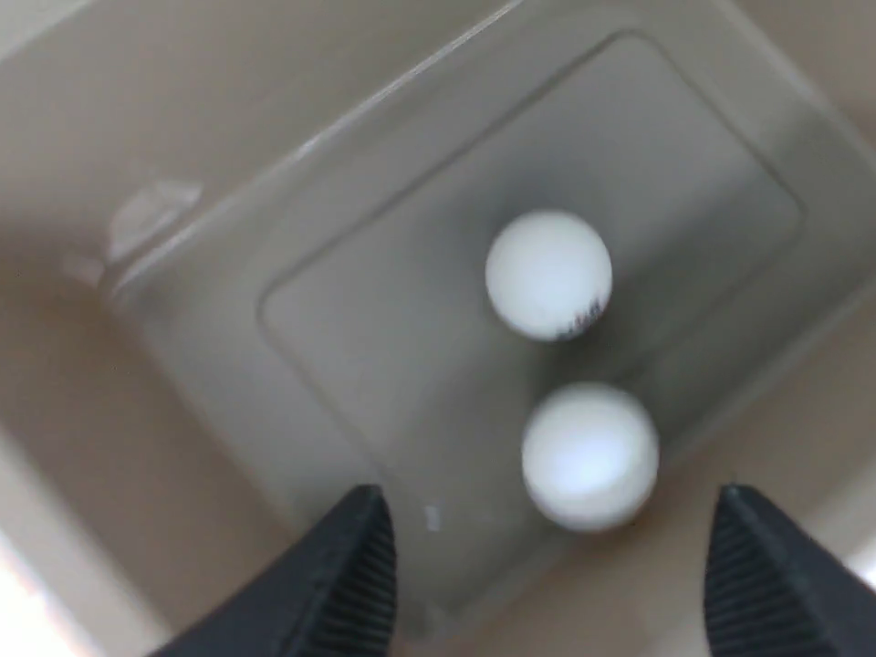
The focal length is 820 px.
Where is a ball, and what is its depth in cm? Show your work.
Location: (547, 267)
Edge pixels: (548, 211), (548, 340)
Span in the image = 340 − 211 = 129 px
Physical span ≈ 4.0 cm
Depth = focal length × physical span ÷ span in the image = 820 × 4.0 ÷ 129 = 25.4 cm
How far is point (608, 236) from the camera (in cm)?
29.0
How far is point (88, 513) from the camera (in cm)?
18.1
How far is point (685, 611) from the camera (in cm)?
19.4
